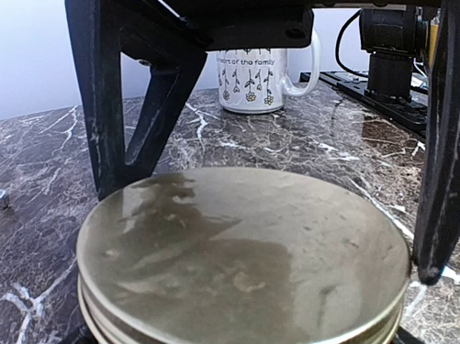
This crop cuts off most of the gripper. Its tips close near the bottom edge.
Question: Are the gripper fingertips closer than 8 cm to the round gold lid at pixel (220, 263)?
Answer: Yes

